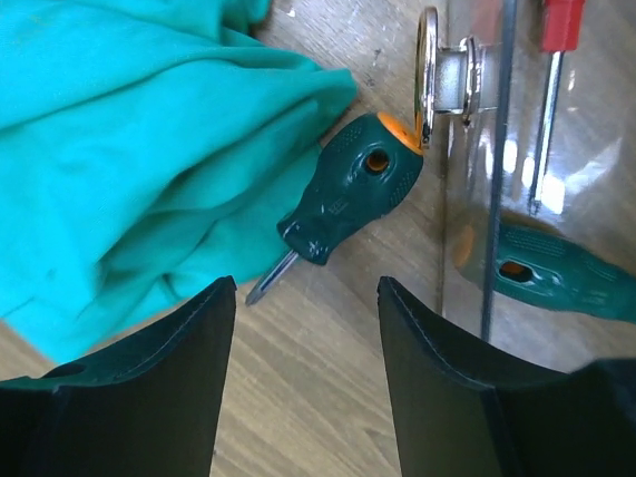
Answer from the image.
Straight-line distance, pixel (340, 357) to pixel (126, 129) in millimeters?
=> 139 millimetres
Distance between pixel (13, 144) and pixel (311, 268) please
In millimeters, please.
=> 118 millimetres
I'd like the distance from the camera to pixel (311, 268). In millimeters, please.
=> 197 millimetres
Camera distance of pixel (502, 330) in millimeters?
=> 197 millimetres
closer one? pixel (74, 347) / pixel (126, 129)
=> pixel (126, 129)
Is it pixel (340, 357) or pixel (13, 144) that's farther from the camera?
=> pixel (340, 357)
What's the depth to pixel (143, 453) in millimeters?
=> 74 millimetres
